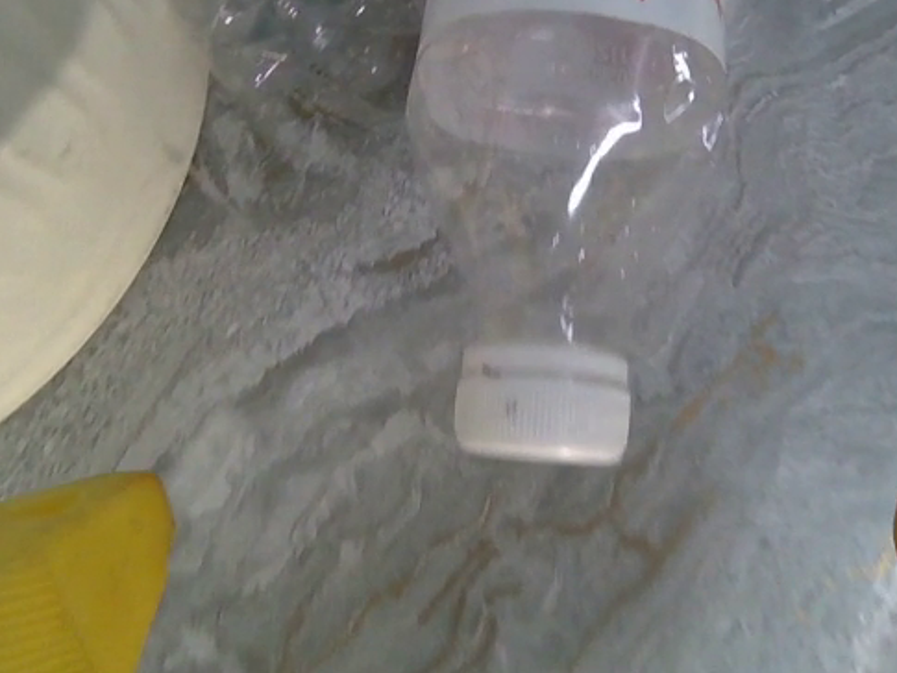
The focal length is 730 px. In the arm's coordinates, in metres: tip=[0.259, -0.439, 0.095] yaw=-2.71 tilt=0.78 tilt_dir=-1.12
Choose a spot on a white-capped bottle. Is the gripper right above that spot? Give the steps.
White-capped bottle: at (568, 69)
Going straight down, the gripper lands at: (535, 502)
Offset right in the image ≈ 0.007 m
Offset up in the image ≈ 0.068 m
Image right, in the arm's axes = (cos(yaw), sin(yaw)) = (cos(-2.71), sin(-2.71)) = (-0.908, -0.418)
Image up, in the arm's axes = (-sin(yaw), cos(yaw)) = (0.418, -0.908)
Move = offset right × image right + offset up × image up = 0.007 × (-0.908, -0.418) + 0.068 × (0.418, -0.908) = (0.022, -0.065) m
New position = tip + move = (0.259, -0.439) + (0.022, -0.065) = (0.281, -0.504) m
Distance to move = √(0.022² + (-0.065)²) = 0.069 m
Lined up (within 0.02 m)? 0.069 ≥ 0.02, so no
